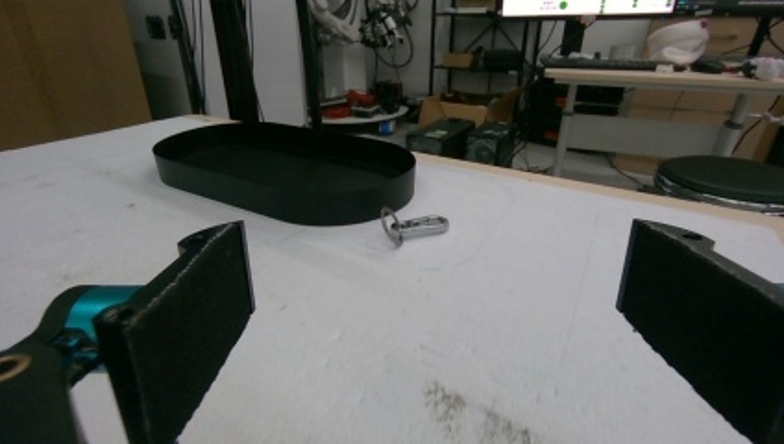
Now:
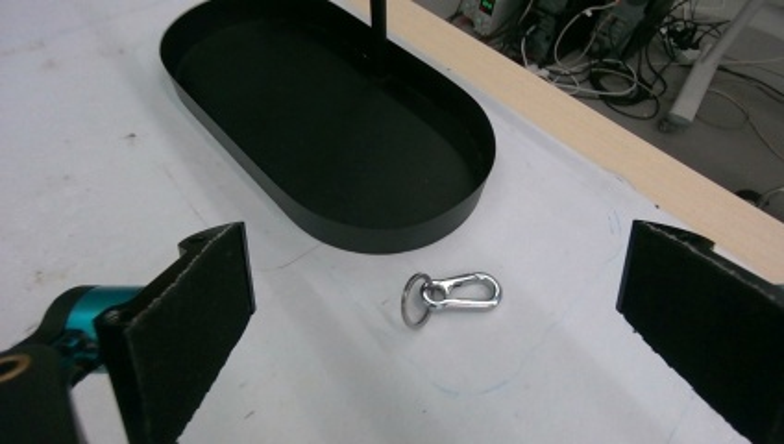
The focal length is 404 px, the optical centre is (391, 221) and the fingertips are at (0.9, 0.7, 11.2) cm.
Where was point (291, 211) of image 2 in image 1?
[280, 215]
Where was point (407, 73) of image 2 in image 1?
[341, 149]
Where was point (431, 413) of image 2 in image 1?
[425, 280]
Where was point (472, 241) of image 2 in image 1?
[418, 209]
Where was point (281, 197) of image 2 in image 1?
[271, 210]
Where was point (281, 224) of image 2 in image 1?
[273, 224]
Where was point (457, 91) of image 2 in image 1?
[380, 145]
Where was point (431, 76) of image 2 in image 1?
[359, 142]
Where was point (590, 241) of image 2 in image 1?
[496, 198]
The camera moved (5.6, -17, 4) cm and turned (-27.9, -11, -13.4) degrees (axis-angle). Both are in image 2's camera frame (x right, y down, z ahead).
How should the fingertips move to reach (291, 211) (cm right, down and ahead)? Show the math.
In image 1: (280, 215)
Lens distortion: small
Without the rotation = (280, 215) rotated by (27.9, 11, 13.4) degrees = (381, -16)
Disparity in y = -16 − 211 = -227 px
Pixels from centre = -16 − 221 = -237 px
Depth = (focal length × move down − pixels from centre × move ahead) / disparity = (404 × (-17) − (-237) × 4) / (-227) = (-6868 − (-948)) / (-227) = -5920 / (-227) = 26.1 cm
Right of the camera = (x − centre x) × depth / focal length = (291 − 391) × 26.1 / 404 = -6.5 cm
Down from the camera = (y − centre y) × depth / focal length = (211 − 221) × 26.1 / 404 = -0.6 cm
From the fingertips = (right, down, depth) − fingertips = (-6.5, -0.6, 26.1) − (0.9, 0.7, 11.2) = (-7.4, -1.3, 14.9) cm
Between the fingers? no
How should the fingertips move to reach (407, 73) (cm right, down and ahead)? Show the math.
In image 1: (341, 149)
Lens distortion: small
Without the rotation = (341, 149) rotated by (27.9, 11, 13.4) degrees = (467, -96)
Disparity in y = -96 − 73 = -169 px
Pixels from centre = -96 − 221 = -317 px
Depth = (focal length × move down − pixels from centre × move ahead) / disparity = (404 × (-17) − (-317) × 4) / (-169) = (-6868 − (-1268)) / (-169) = -5600 / (-169) = 33.1 cm
Right of the camera = (x − centre x) × depth / focal length = (407 − 391) × 33.1 / 404 = 1.3 cm
Down from the camera = (y − centre y) × depth / focal length = (73 − 221) × 33.1 / 404 = -12.1 cm
From the fingertips = (right, down, depth) − fingertips = (1.3, -12.1, 33.1) − (0.9, 0.7, 11.2) = (0.4, -12.8, 21.9) cm
Between the fingers? no
